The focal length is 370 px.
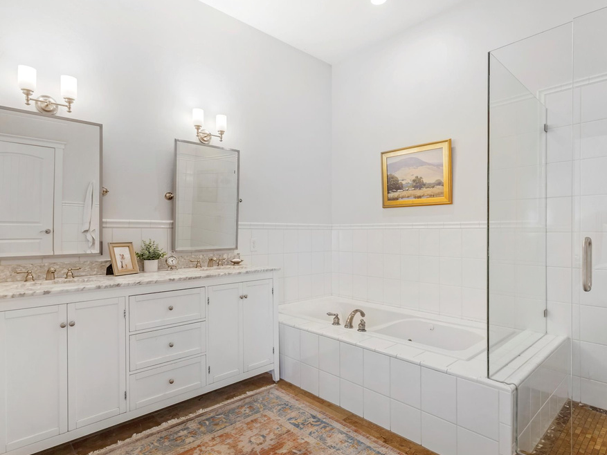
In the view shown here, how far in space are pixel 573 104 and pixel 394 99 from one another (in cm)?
157

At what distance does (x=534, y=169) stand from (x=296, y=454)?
77.8 inches

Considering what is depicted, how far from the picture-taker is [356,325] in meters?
3.28

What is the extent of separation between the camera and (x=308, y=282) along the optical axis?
11.7 ft

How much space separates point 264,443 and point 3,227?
179 centimetres

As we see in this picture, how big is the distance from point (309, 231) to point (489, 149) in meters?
2.04

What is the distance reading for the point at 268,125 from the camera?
3312mm

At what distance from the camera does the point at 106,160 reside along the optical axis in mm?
2346

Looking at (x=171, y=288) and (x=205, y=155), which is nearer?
(x=171, y=288)

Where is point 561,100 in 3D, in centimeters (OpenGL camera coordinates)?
(143, 70, -204)

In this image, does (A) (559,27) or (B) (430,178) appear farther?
(B) (430,178)

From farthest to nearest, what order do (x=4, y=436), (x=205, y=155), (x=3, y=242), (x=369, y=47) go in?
(x=369, y=47)
(x=205, y=155)
(x=3, y=242)
(x=4, y=436)

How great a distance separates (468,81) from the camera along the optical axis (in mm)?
2824

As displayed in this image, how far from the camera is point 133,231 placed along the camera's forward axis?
2447 millimetres

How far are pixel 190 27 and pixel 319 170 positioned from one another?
1674mm

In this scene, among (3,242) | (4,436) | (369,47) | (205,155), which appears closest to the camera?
(4,436)

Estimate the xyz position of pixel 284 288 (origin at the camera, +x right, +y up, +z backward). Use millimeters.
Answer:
(-172, -560, -3364)

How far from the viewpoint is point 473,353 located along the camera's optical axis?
2.11 metres

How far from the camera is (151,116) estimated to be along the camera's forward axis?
2571mm

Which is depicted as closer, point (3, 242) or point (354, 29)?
point (3, 242)

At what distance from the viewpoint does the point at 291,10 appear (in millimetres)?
2951

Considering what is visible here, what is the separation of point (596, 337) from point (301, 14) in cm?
298

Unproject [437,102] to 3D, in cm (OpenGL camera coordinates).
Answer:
(109, 101, -299)
